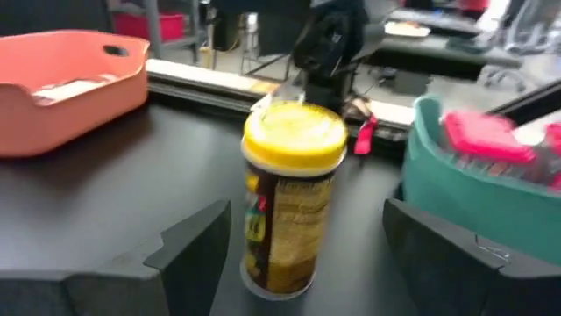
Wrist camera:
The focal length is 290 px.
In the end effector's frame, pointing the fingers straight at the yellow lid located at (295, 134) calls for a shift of 0.5 centimetres left and 2.3 centimetres up.
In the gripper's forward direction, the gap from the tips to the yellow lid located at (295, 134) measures 2.5 centimetres.
